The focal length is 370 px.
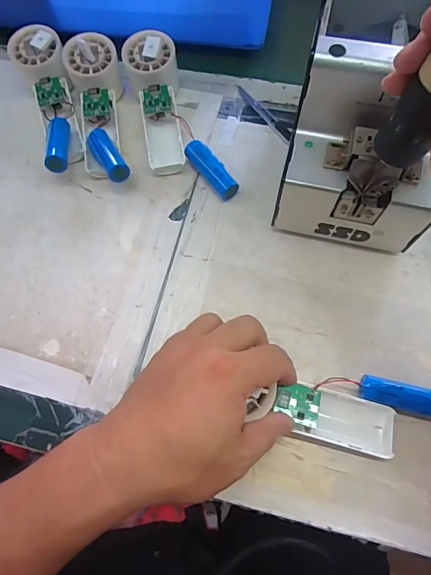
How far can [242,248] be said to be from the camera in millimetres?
363

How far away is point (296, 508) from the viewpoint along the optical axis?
0.28 m

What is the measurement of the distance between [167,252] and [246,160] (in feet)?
0.46

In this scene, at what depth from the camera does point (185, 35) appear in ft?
1.46

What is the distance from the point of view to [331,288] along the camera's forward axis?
0.34 meters

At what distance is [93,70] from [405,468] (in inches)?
18.73

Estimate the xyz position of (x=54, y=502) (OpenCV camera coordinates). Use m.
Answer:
(-0.087, 0.116, 0.200)

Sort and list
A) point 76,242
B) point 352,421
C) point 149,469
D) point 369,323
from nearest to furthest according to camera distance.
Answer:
1. point 149,469
2. point 352,421
3. point 369,323
4. point 76,242

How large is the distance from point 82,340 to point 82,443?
0.416 ft

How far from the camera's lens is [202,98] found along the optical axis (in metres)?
0.43

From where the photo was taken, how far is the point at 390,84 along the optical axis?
0.22 m

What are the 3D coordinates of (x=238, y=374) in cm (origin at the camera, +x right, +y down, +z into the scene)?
(1.4, 5.4, 22.7)

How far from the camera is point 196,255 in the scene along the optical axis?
0.36 meters

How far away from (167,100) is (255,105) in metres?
0.11

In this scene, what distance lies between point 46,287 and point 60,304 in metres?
0.02

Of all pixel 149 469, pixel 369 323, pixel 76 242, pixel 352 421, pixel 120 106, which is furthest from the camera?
pixel 120 106

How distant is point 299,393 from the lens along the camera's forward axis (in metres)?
0.28

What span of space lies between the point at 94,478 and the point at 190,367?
8.0cm

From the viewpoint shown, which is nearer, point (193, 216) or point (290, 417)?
point (290, 417)

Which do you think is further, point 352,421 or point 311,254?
point 311,254

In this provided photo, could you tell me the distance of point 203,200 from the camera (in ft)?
1.26

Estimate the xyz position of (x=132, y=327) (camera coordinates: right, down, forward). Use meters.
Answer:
(-0.077, 0.036, 0.336)
